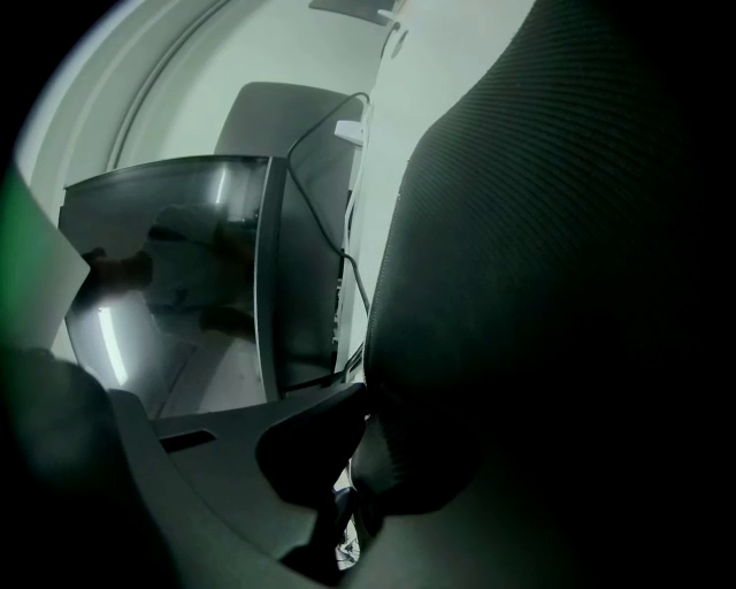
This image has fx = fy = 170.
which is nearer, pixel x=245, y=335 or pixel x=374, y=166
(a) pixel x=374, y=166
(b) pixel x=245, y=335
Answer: (b) pixel x=245, y=335
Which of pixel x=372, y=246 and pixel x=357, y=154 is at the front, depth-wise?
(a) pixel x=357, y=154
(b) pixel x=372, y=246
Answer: (b) pixel x=372, y=246
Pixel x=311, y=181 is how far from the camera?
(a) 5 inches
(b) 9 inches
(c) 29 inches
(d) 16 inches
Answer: (b) 9 inches
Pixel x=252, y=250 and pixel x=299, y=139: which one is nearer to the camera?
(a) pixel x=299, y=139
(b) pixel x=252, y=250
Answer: (b) pixel x=252, y=250
